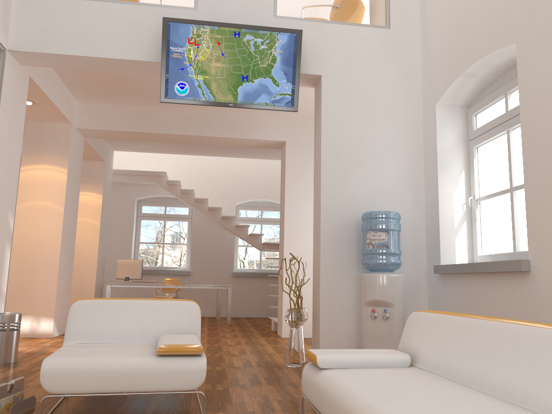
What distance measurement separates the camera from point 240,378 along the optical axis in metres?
3.99

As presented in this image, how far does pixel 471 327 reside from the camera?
7.39ft

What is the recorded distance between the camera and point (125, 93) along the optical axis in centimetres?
676

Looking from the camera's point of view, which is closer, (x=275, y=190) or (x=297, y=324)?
(x=297, y=324)

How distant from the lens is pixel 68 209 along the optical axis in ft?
22.7

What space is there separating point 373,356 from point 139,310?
170 centimetres

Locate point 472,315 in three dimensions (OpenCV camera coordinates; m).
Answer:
(0.97, 0.54, 2.36)

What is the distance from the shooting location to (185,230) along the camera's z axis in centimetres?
1304

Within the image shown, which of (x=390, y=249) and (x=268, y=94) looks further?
(x=268, y=94)

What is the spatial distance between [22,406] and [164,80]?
3150 mm

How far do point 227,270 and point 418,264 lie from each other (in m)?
6.63

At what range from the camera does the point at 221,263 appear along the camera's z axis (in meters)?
11.0

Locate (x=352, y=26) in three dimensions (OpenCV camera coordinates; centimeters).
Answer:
(83, -198, 522)

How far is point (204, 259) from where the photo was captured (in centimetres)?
1093

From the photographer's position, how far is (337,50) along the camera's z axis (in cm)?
516

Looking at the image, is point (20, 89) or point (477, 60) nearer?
point (477, 60)

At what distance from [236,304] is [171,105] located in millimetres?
5301

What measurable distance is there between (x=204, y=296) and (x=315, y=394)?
8.60m

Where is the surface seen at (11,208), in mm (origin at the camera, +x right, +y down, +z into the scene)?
(-2736, 14, 4946)

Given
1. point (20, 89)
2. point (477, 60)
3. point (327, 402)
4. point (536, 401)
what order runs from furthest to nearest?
point (20, 89) → point (477, 60) → point (327, 402) → point (536, 401)

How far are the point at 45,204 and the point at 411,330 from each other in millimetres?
5617

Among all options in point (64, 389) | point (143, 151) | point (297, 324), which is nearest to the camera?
point (64, 389)

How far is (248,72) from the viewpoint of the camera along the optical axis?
4821 mm
